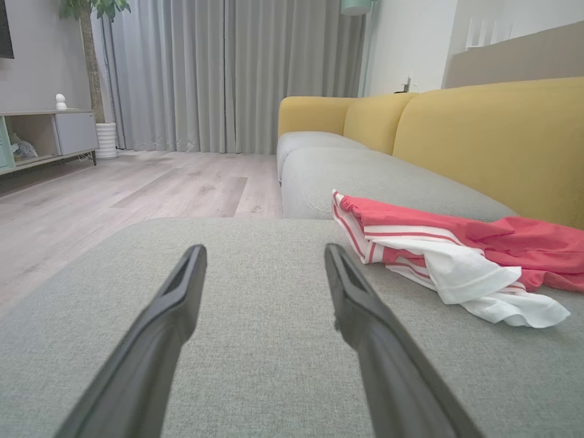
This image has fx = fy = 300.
Query: The spot at pixel column 366, row 72 is less than 5 ft from camera, true?
Result: no
Query: In the actual world, the spot at pixel column 250, row 104 is how far from the spot at pixel column 307, row 211 (feet)? Number only.
Result: 10.7
Query: In this picture, how far from the camera is the spot at pixel column 577, row 79 (feet)? Number only.
Result: 2.5
Query: Can you tell how far the spot at pixel column 307, row 211 is from the camera (feet)? Number only.
Result: 2.5
Query: How much depth separates the spot at pixel column 291, row 104 from the spot at pixel column 250, row 104 (feet)? Number only.
Result: 2.6
Query: Tell me the distance from the viewpoint to the spot at pixel column 185, row 174. Answer in feet. Number only.
Result: 8.2
Query: Work out how far the spot at pixel column 577, row 79 is from the spot at pixel column 291, row 104. Answer in feet. Number only.
Result: 7.7
Query: What depth would a depth sensor at the camera report for the spot at pixel column 438, row 151 (feet)? Number only.
Result: 4.2
